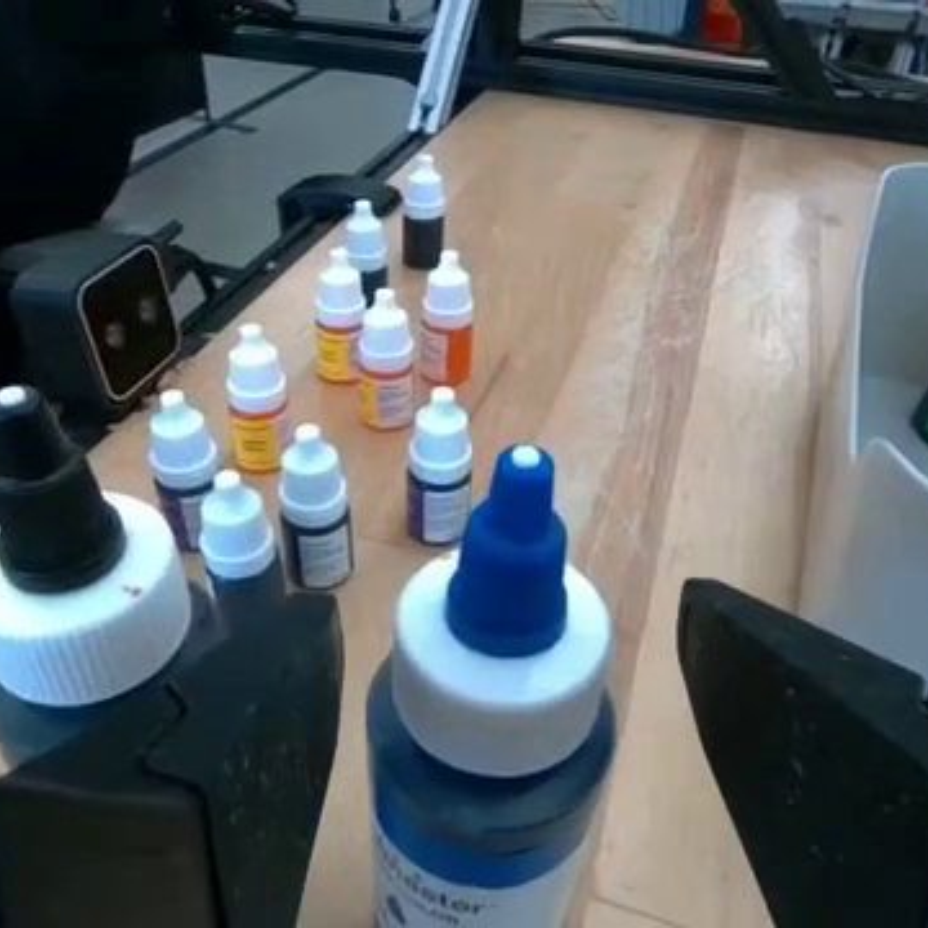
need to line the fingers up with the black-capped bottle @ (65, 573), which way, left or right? left
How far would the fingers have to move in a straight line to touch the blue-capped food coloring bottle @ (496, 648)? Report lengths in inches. approximately 0.5 inches
